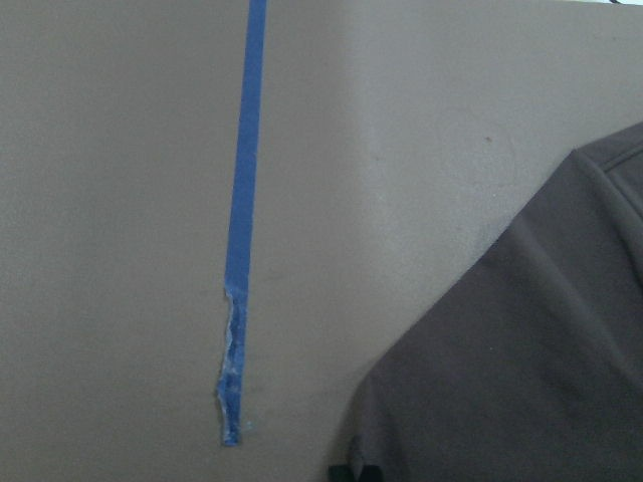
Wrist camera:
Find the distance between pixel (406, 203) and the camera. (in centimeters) The depth is 21.7 cm.
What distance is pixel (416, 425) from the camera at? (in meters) About 0.171 m.
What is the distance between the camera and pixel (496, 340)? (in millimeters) Around 188 mm.
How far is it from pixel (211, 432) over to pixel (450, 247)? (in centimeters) Around 12.4 cm.
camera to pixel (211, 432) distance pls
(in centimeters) It's about 16.6 cm away.
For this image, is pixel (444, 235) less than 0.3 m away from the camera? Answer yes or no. yes
